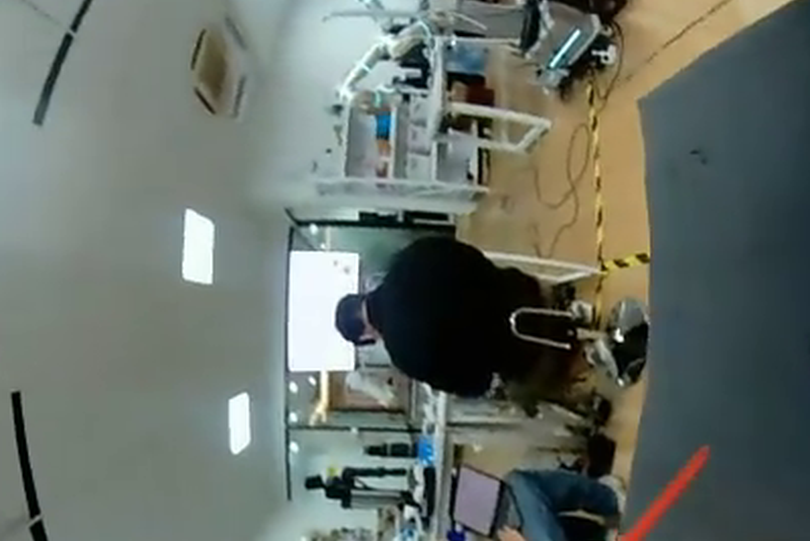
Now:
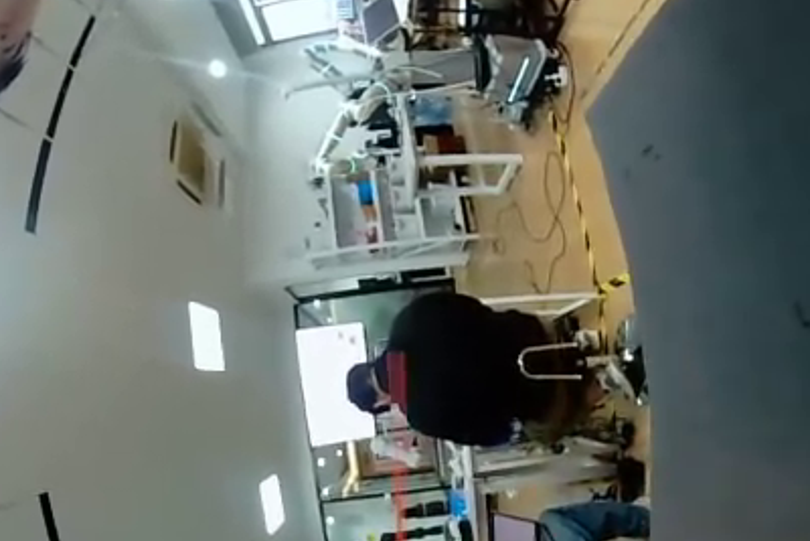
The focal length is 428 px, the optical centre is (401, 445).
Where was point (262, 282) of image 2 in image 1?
[262, 199]
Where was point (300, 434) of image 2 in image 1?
[278, 357]
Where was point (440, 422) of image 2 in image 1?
[422, 365]
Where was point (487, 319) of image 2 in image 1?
[486, 272]
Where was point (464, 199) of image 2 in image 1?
[482, 151]
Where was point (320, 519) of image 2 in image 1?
[285, 445]
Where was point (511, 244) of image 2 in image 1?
[520, 203]
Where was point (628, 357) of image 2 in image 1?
[619, 337]
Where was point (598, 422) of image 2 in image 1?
[577, 394]
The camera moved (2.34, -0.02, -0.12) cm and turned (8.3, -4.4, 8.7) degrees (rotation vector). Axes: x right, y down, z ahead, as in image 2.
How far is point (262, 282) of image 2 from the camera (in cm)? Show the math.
Same point in image 1: (262, 199)
Lens distortion: too large to triangulate
Depth ≈ 430.9 cm
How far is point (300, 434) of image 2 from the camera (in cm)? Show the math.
Same point in image 1: (278, 357)
Lens distortion: small
Corrected for the turn = (278, 357) rotated by (-8.3, 4.4, -8.7) degrees = (308, 437)
Parallax in x = 308 − 300 = 8 px, too small to triangulate
Depth ≈ 593.3 cm
